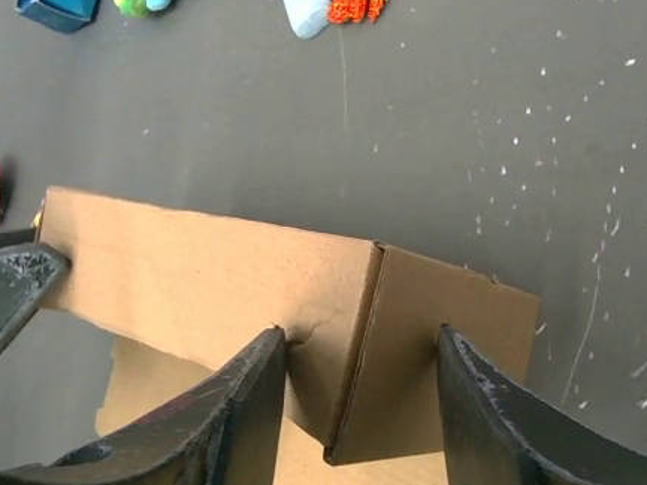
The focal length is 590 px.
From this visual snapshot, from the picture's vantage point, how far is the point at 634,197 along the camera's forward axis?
7.08 inches

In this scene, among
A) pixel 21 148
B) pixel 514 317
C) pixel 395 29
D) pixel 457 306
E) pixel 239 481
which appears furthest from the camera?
pixel 21 148

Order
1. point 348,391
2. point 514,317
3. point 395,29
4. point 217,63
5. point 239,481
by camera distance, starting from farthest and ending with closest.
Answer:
point 217,63 > point 395,29 > point 514,317 > point 348,391 > point 239,481

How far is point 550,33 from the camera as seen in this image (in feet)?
0.698

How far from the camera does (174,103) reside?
1.244 feet

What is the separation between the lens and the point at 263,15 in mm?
336

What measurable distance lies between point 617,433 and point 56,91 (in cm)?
49.2

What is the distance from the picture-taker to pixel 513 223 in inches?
8.14

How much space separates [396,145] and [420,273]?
122mm

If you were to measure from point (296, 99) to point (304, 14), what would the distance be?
4.1cm

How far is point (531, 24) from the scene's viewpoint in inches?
8.62

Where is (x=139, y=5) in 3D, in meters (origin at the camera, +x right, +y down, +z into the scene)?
(-0.121, -0.157, 0.405)

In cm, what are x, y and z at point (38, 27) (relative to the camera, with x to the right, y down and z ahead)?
(-25.9, -19.6, 56.3)

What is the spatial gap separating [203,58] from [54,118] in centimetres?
19.4

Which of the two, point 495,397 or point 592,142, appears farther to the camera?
point 592,142

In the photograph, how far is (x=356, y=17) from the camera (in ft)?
0.908

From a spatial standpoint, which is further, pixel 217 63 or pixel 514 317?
pixel 217 63

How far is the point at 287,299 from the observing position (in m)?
0.147

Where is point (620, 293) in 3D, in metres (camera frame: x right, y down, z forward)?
(0.094, 0.016, 0.176)

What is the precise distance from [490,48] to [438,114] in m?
0.033

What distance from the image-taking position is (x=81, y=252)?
22.8 centimetres

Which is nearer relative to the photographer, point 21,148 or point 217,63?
point 217,63

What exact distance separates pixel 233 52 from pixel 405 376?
259 millimetres
